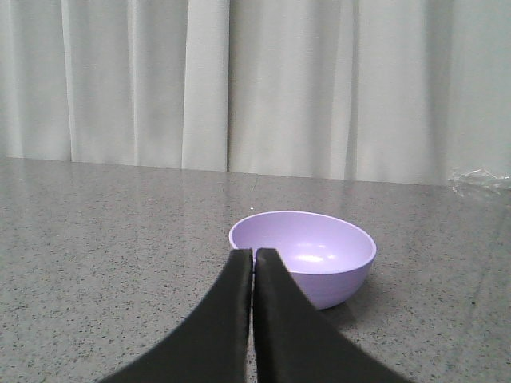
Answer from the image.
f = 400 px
The fingertips would come level with the bowl seen at column 311, row 254 after a forward move of 10 in.
Relative to the end effector, the bowl seen at column 311, row 254 falls on the right.
